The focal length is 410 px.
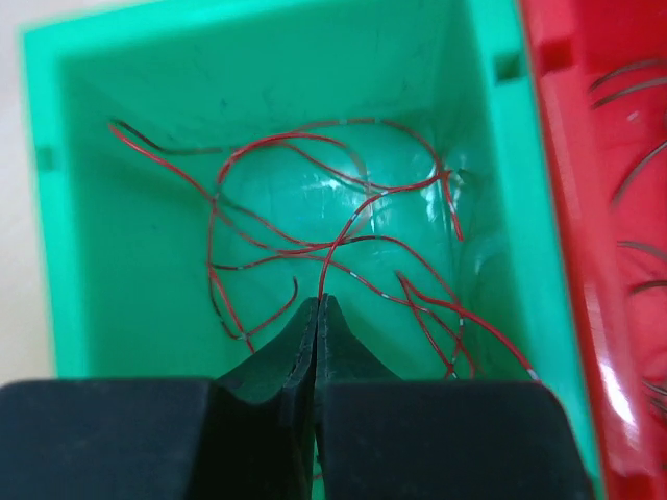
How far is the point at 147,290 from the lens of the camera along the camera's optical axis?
0.409 feet

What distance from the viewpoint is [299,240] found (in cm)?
17.1

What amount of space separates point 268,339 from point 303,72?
4.09 inches

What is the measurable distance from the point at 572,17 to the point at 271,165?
11.7 centimetres

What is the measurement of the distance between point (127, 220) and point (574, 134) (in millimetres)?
117

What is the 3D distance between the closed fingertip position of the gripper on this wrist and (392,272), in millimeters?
33

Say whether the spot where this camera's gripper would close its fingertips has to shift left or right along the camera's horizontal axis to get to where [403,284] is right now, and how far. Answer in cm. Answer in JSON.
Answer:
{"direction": "right", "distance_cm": 3.2}

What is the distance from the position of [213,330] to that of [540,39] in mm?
143

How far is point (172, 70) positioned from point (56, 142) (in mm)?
36

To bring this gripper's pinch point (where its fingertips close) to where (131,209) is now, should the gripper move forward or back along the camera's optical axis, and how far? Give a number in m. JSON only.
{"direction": "back", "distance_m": 0.027}

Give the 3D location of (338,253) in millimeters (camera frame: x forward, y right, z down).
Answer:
(168, 1, 0)

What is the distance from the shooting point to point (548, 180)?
3.40 inches

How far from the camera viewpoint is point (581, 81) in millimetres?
85

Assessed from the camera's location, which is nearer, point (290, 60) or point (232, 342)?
point (290, 60)

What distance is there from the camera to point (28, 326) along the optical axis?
0.625 ft

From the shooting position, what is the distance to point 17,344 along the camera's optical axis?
191mm

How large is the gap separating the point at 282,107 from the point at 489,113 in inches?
3.17

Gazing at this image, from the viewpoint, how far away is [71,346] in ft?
0.32

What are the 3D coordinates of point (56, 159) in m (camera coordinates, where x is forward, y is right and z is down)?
(0.102, -0.070, -0.023)

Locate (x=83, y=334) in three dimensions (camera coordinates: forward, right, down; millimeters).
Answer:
(99, -61, 20)

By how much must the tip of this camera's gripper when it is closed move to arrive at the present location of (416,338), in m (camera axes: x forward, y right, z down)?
(0.012, 0.037, 0.014)

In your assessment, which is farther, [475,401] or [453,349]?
[453,349]

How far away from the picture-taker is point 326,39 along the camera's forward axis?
0.362 ft

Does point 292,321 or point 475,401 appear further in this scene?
point 292,321

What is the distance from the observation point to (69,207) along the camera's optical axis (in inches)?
3.99

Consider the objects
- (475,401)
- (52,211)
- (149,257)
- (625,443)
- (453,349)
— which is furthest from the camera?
(453,349)

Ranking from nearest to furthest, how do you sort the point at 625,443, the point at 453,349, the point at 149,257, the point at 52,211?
the point at 625,443 < the point at 52,211 < the point at 149,257 < the point at 453,349
